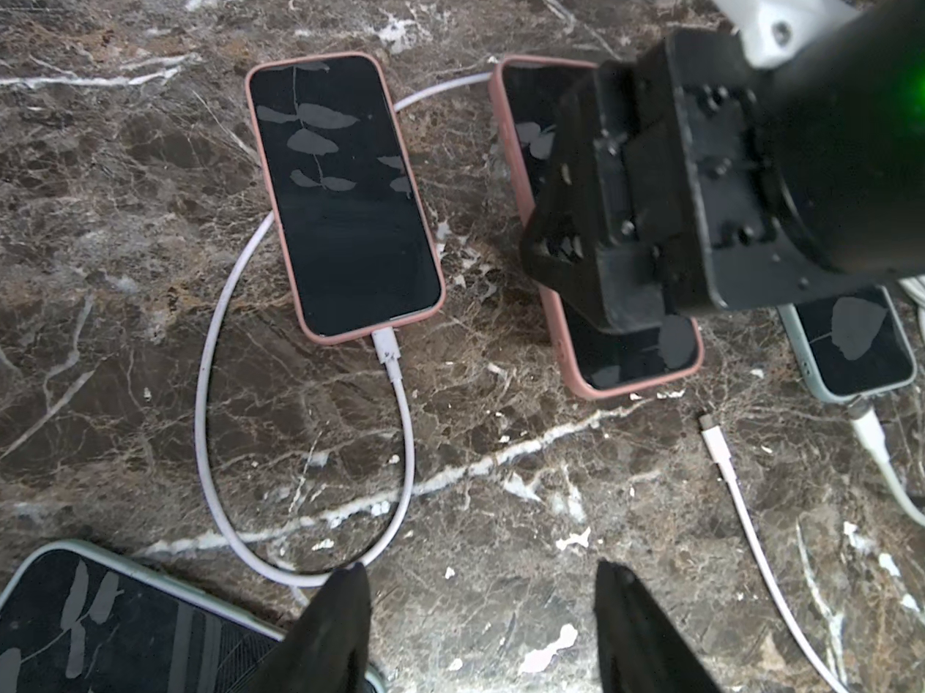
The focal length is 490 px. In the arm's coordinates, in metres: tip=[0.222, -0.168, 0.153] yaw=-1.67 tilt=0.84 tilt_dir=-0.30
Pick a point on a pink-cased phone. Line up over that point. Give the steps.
Pink-cased phone: pixel (563, 350)
Where the gripper would land: (415, 537)
Error right in the picture ~ 0.064 m
Error up in the picture ~ 0.077 m
Picture right, in the arm's axes = (cos(yaw), sin(yaw)) = (cos(-1.67), sin(-1.67)) = (-0.099, -0.995)
Picture up, in the arm's axes = (-sin(yaw), cos(yaw)) = (0.995, -0.099)
Move = error right * picture right + error up * picture up = 0.064 * (-0.099, -0.995) + 0.077 * (0.995, -0.099) = (0.070, -0.071) m
Target = tip + move = (0.222, -0.168) + (0.070, -0.071) = (0.292, -0.239) m
Length of the move = sqrt(0.070**2 + (-0.071)**2) = 0.100 m
Lined up before moving (within 0.02 m)? 0.100 >= 0.02, so no
